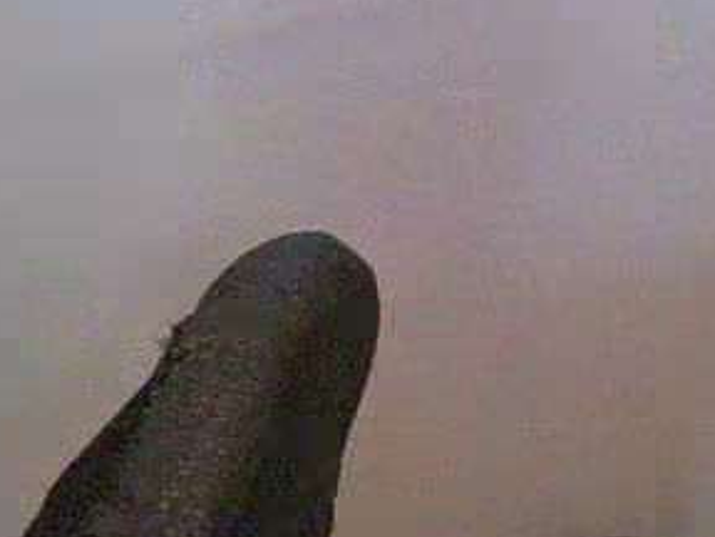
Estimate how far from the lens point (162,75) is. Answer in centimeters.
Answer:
46.0 centimeters.
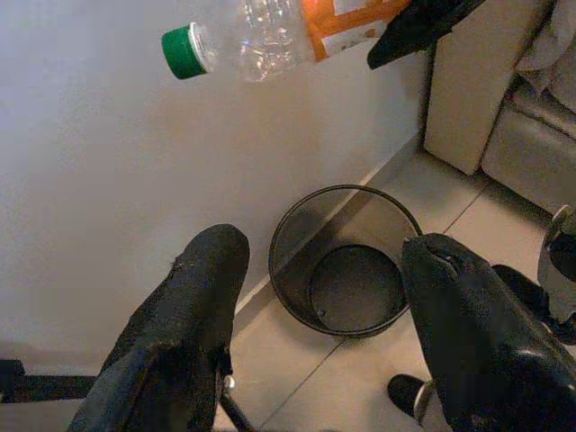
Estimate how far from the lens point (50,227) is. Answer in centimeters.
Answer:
36.0 centimeters.
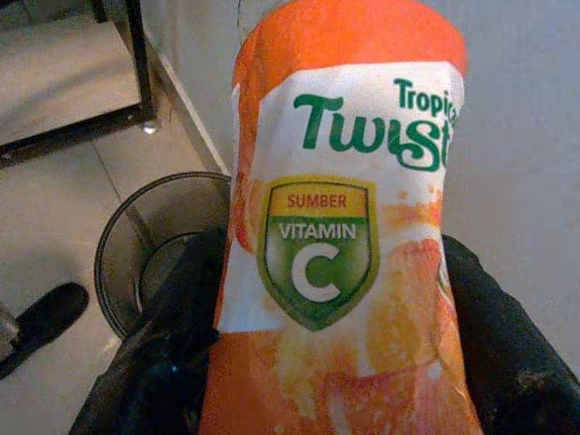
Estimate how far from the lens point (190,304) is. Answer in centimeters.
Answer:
6.4 centimeters.
